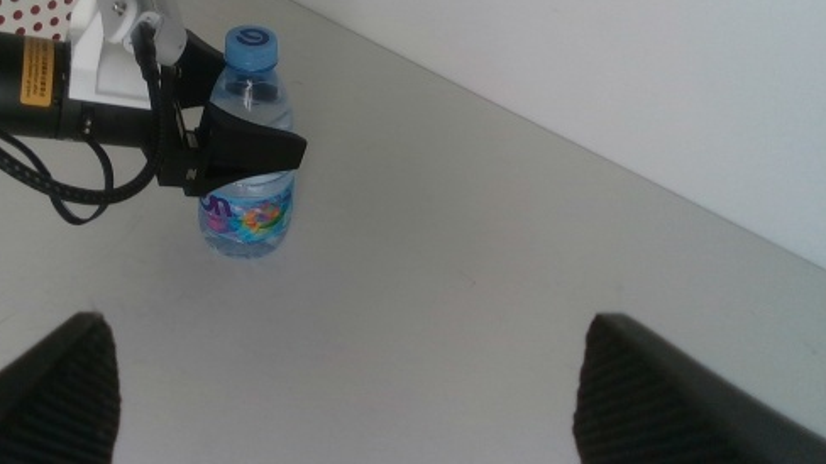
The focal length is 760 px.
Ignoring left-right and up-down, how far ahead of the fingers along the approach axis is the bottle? Roughly 34.0 cm.
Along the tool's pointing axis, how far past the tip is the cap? Roughly 32.2 cm.
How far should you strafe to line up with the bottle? 4.7 cm left.
